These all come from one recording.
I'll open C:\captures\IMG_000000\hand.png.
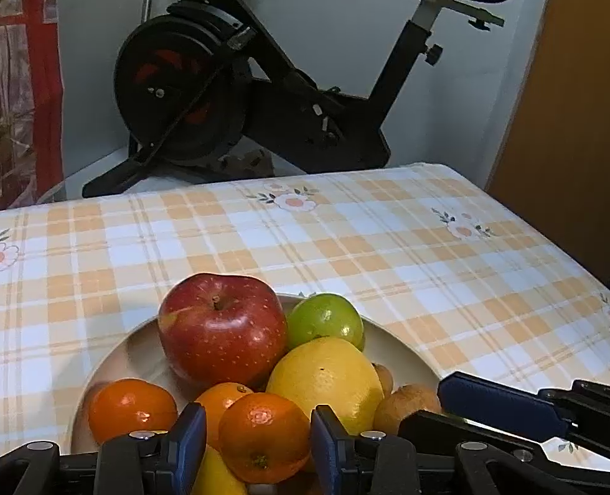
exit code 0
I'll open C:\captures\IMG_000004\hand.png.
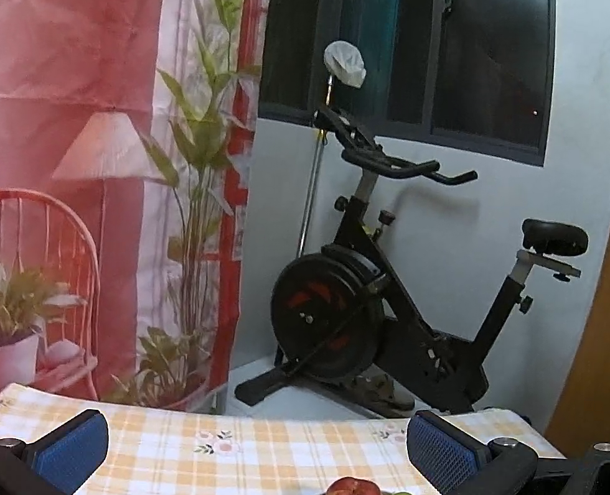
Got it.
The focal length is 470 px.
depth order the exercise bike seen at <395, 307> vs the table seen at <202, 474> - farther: the exercise bike
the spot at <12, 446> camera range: 0.08 metres
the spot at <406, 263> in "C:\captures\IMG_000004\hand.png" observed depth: 1.75 metres
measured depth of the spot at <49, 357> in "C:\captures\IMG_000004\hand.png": 0.71 metres
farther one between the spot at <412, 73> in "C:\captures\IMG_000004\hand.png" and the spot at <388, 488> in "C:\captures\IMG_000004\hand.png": the spot at <412, 73> in "C:\captures\IMG_000004\hand.png"
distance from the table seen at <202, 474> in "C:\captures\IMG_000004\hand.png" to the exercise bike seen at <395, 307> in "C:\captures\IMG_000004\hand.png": 1.06 metres
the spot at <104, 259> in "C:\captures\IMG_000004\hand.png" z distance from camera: 0.81 metres
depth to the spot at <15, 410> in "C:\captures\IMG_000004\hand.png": 0.55 metres
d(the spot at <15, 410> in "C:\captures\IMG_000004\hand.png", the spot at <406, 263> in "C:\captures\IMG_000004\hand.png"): 1.45 metres
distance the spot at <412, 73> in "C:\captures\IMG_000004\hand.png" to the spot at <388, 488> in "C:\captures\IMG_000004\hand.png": 1.68 metres
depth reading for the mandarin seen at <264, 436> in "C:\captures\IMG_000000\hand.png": 0.15 metres
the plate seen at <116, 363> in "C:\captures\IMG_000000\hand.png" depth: 0.22 metres
